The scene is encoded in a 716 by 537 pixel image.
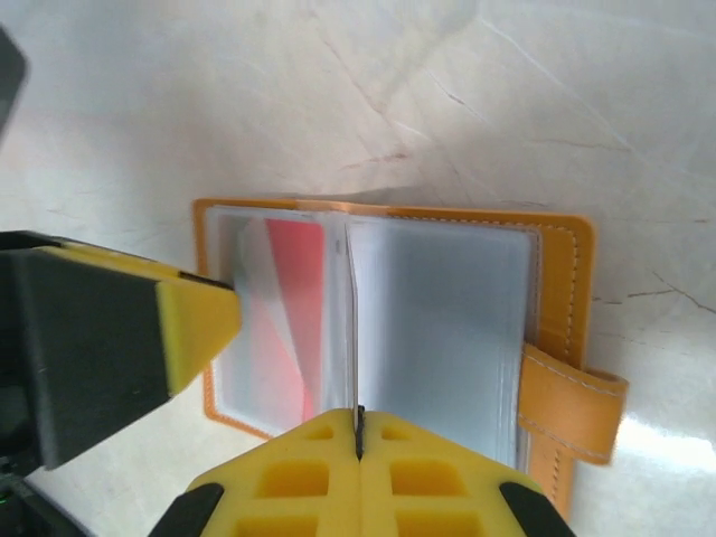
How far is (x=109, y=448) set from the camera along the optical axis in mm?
294

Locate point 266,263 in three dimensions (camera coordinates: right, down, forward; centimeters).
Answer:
(-3.4, -0.3, 17.3)

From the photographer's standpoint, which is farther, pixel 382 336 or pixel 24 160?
pixel 24 160

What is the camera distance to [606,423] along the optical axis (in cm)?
11.0

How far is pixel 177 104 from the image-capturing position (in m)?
0.19

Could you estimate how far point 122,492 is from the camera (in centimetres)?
29.7

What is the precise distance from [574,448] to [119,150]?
234 millimetres

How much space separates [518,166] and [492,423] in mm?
77

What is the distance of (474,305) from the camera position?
0.13 meters

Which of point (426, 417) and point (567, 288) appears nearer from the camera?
point (567, 288)

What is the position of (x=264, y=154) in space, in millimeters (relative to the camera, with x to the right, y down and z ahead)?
(-34, -45, 171)

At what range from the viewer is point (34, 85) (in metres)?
0.26

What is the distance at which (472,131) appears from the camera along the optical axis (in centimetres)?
12.7

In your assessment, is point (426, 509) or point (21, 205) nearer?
point (426, 509)

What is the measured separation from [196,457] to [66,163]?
0.601 ft

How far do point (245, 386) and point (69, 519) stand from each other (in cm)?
29.7

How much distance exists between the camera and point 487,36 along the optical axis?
0.12 meters
